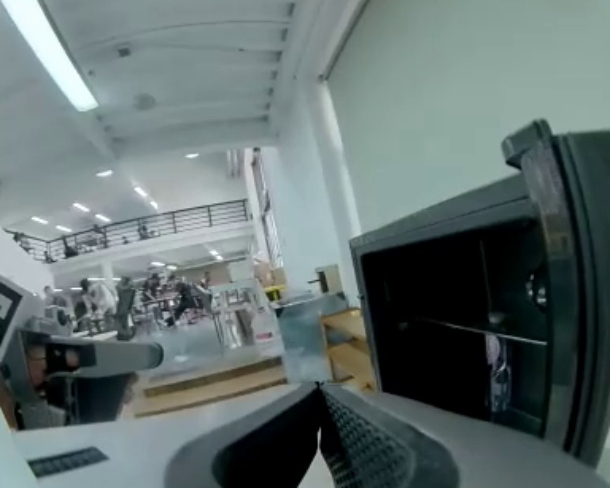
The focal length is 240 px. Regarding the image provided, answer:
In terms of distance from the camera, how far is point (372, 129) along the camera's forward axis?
4.808 ft

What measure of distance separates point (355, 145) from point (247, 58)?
134.4 centimetres

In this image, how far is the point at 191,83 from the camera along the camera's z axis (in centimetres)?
199.7

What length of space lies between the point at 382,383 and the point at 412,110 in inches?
50.48

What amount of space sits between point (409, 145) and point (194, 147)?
8.149ft

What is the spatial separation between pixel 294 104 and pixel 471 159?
1851 mm

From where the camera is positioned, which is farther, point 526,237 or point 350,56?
point 350,56

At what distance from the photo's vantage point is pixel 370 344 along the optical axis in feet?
1.385

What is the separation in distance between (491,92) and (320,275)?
163.7 cm

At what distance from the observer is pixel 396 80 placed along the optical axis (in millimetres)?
1160

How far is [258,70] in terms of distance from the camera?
208.8 centimetres

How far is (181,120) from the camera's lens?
2478 millimetres

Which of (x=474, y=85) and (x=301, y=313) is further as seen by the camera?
(x=301, y=313)

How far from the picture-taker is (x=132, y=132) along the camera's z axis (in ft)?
7.757

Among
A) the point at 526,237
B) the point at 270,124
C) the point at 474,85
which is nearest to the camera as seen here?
the point at 526,237

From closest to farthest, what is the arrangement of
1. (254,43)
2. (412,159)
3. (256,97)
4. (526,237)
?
(526,237), (412,159), (254,43), (256,97)

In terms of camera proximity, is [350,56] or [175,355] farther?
[175,355]

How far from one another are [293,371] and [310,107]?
2.095 metres

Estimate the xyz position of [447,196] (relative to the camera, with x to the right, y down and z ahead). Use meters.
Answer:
(0.665, -0.233, 1.010)

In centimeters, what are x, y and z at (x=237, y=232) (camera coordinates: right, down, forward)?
(-126.8, -21.4, 443.1)

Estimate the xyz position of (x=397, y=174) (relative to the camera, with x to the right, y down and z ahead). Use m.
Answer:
(0.539, -0.416, 1.318)

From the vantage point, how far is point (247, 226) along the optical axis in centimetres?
450.9

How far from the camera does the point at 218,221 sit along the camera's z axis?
4.337 m
